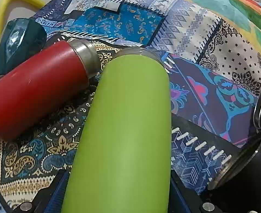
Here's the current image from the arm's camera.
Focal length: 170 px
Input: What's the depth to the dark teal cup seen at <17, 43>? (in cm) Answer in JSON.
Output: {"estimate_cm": 17.0}
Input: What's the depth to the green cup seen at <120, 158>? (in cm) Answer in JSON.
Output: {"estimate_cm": 8.2}
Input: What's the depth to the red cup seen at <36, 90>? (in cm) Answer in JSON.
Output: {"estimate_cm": 12.9}
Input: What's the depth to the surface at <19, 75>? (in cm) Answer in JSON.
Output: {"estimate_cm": 12.6}
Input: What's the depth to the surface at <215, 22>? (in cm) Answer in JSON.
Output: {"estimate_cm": 32.6}
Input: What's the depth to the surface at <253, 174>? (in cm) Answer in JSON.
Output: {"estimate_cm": 7.3}
